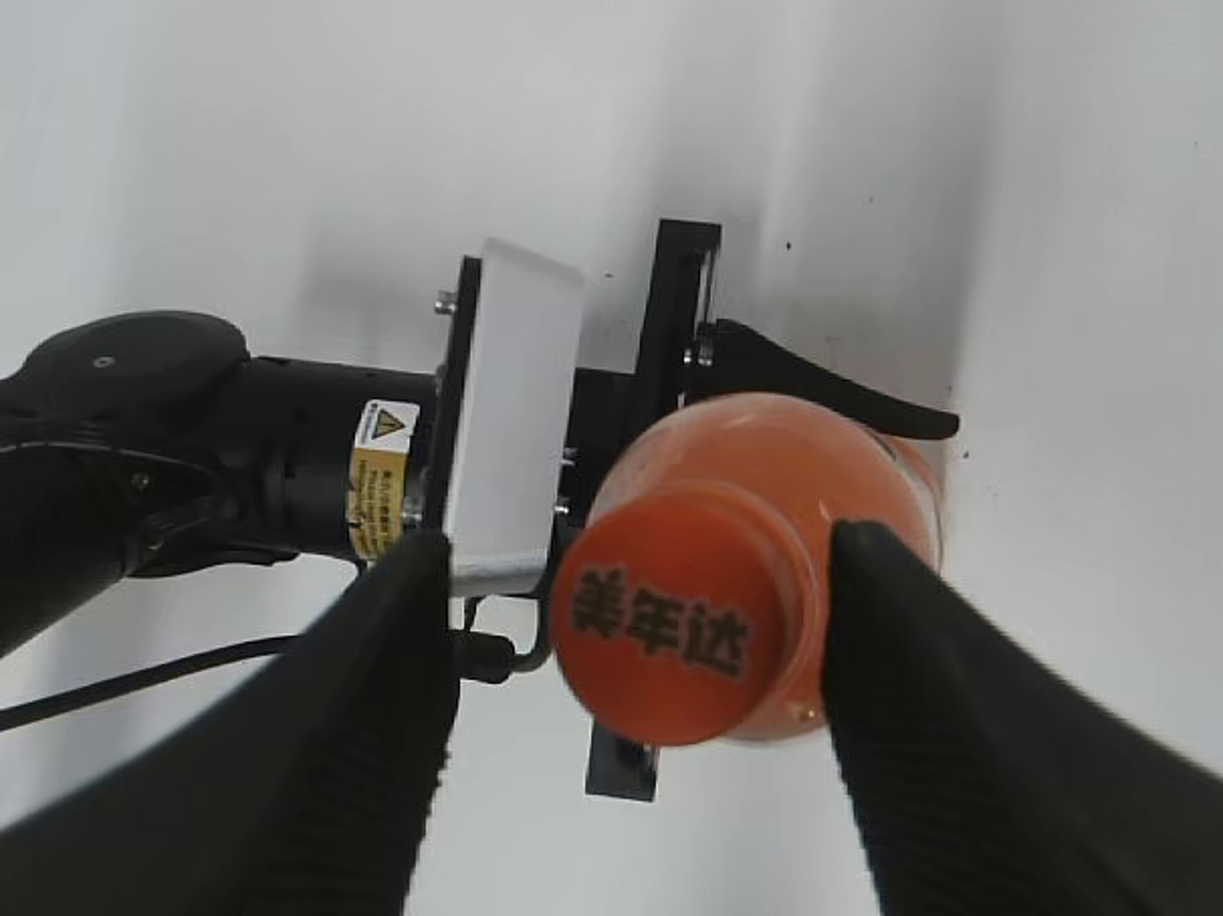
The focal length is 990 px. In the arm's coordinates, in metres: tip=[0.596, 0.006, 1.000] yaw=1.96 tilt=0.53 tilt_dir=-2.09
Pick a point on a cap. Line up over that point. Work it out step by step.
Cap: at (662, 626)
Where the gripper would land: (642, 608)
Offset right in the image ≈ 0.005 m
Offset up in the image ≈ 0.000 m
Image right, in the arm's axes = (cos(yaw), sin(yaw)) = (cos(1.96), sin(1.96)) = (-0.379, 0.925)
Image up, in the arm's axes = (-sin(yaw), cos(yaw)) = (-0.925, -0.379)
Move = offset right * image right + offset up * image up = 0.005 * (-0.379, 0.925) + 0.000 * (-0.925, -0.379) = (-0.002, 0.005) m
New position = tip + move = (0.596, 0.006) + (-0.002, 0.005) = (0.594, 0.011) m
Length of the move = sqrt((-0.002)^2 + 0.005^2) = 0.005 m
Already lined up (within 0.02 m)? 0.005 < 0.02, so yes
